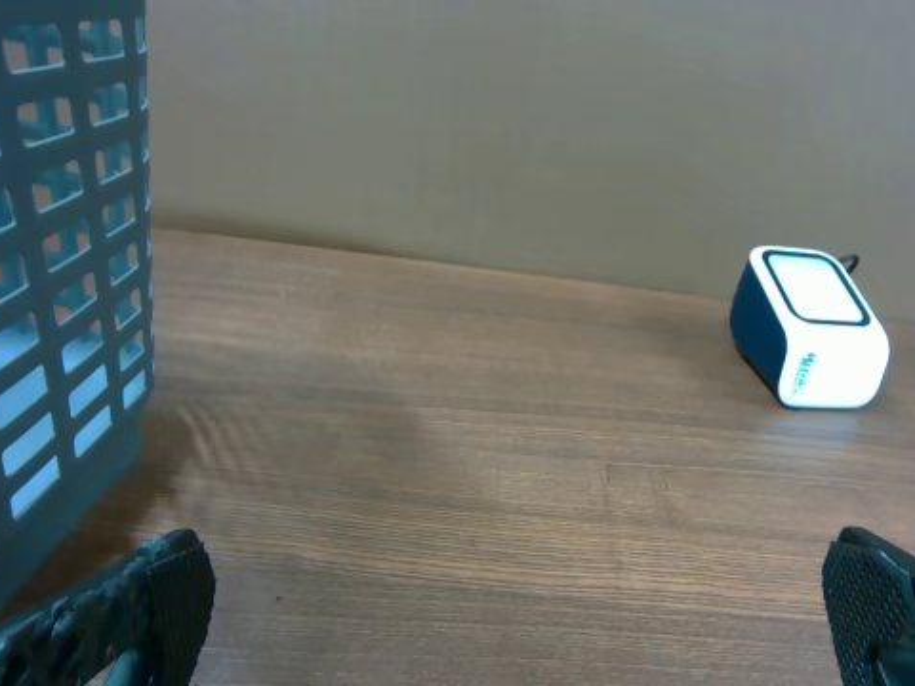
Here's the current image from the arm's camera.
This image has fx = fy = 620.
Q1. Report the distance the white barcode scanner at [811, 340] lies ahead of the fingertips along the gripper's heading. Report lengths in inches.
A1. approx. 13 in

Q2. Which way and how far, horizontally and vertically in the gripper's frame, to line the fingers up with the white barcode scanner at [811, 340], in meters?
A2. 0.21 m right; 0.12 m down

